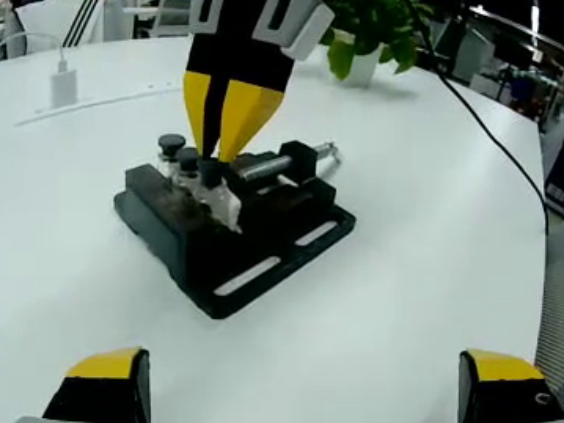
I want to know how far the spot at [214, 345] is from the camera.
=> about 16.2 cm
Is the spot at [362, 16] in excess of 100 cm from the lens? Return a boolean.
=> false
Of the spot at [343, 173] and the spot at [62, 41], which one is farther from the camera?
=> the spot at [62, 41]
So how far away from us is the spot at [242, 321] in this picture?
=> about 17.7 cm
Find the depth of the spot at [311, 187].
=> about 26.3 cm
